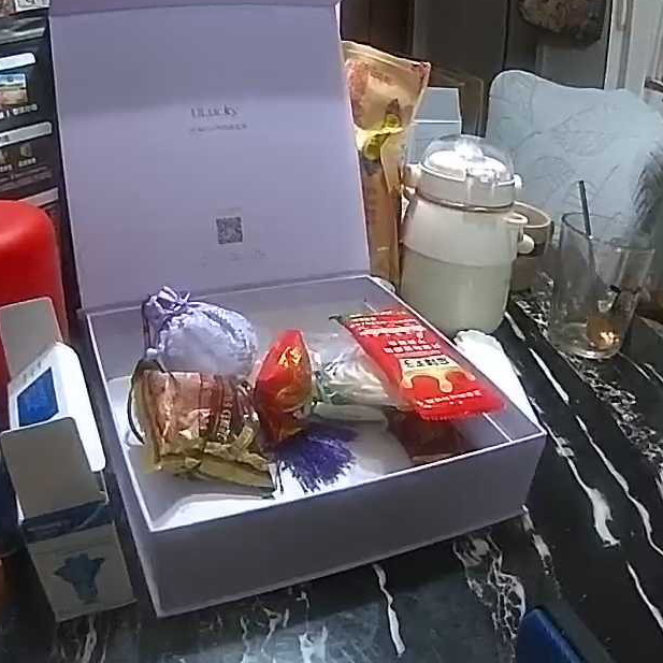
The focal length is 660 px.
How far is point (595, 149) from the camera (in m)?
0.738
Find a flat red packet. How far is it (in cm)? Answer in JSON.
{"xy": [416, 366], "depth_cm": 38.5}
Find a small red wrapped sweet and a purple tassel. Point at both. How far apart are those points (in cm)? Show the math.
Small red wrapped sweet: at (287, 388), depth ≈ 38.7 cm
Purple tassel: at (319, 458), depth ≈ 40.3 cm
Gap in the image plane ≈ 4.7 cm
Depth gap = 40.3 − 38.7 = 1.6 cm
Distance = √(gap in the image plane² + depth gap²) = √(4.7² + 1.6²) = 5.0 cm
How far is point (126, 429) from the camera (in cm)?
41.7
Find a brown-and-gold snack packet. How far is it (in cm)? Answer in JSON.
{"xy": [201, 426], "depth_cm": 37.5}
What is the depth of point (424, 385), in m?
0.372
